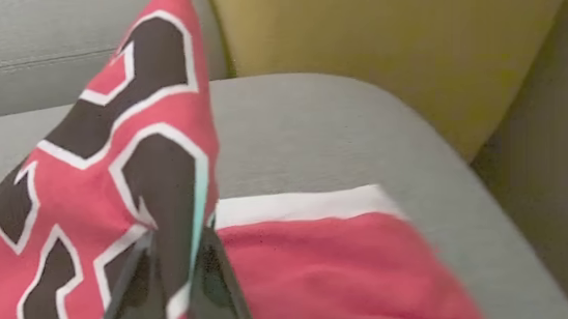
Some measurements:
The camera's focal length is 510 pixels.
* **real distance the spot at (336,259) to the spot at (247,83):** 215 mm.
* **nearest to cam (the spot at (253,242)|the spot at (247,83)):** The spot at (253,242).
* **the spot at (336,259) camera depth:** 209 mm.
